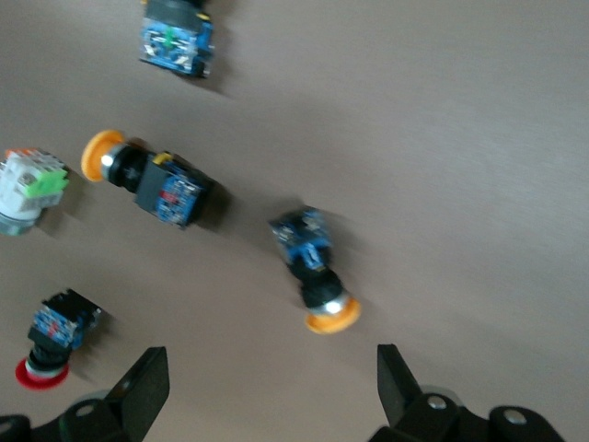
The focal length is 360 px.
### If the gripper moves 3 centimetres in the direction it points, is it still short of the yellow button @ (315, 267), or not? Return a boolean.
true

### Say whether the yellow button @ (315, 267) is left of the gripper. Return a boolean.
false

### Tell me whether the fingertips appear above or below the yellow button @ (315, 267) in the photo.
below

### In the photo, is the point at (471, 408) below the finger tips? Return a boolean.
true

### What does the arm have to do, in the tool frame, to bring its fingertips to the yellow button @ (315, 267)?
right by 2.3 centimetres, then up by 2.6 centimetres, then forward by 5.7 centimetres

